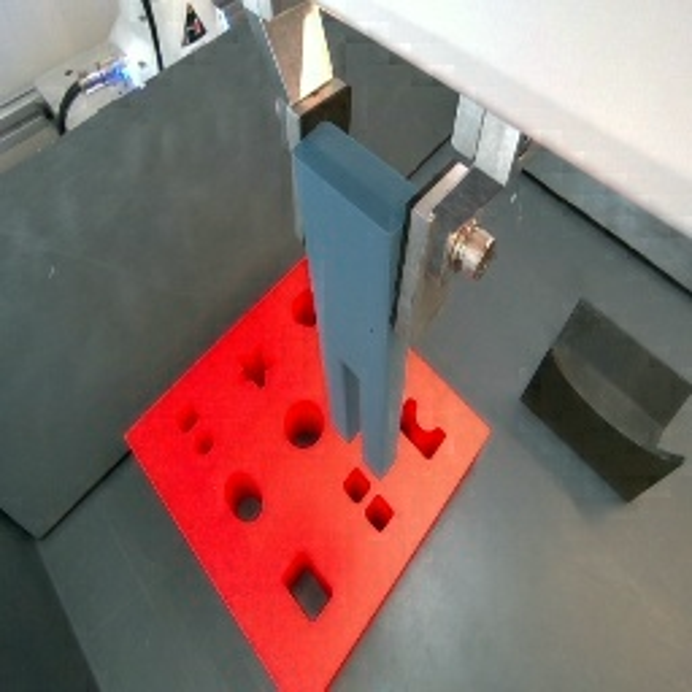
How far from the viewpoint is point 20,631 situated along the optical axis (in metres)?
0.30

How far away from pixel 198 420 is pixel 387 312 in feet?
0.91

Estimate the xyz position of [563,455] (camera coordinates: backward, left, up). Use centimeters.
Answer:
(-41.1, -22.1, -7.8)

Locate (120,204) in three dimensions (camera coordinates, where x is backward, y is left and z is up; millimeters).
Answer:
(-385, 199, 100)

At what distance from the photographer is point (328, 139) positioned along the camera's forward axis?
132 millimetres

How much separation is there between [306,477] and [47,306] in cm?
24.8

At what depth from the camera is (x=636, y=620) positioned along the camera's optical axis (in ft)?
1.15

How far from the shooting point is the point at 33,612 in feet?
1.06

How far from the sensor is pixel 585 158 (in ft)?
0.23

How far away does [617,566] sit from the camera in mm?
369

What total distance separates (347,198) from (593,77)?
6.8cm

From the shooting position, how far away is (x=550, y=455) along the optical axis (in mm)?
411

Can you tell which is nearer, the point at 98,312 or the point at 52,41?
the point at 98,312

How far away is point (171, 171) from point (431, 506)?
1.089 ft

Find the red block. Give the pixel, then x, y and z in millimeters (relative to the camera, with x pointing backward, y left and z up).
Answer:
[271,514], at (-339, 53, -100)

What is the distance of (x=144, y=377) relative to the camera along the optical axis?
0.41 meters

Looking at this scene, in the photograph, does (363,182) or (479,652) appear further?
(479,652)

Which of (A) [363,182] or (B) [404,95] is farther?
(B) [404,95]
